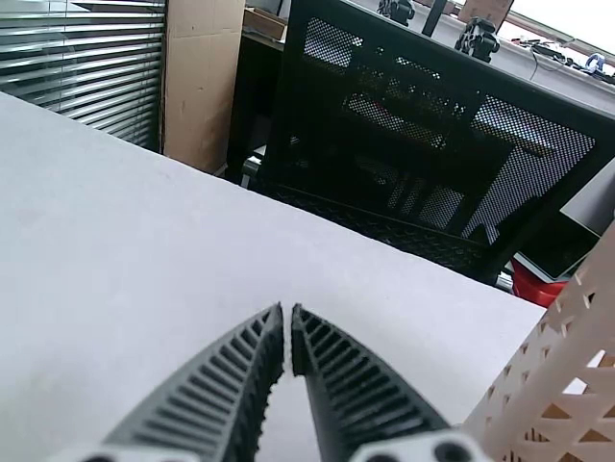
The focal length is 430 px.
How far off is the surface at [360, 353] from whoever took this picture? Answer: Roughly 0.109 m.
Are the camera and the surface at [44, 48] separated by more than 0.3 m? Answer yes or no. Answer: Yes.
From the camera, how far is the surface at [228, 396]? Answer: Roughly 0.096 m.
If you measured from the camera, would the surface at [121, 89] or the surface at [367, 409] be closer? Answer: The surface at [367, 409].
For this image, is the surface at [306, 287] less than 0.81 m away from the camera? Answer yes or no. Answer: Yes.
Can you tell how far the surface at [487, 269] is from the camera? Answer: Roughly 0.708 m.
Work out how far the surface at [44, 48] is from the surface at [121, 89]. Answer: Roughly 0.186 m.
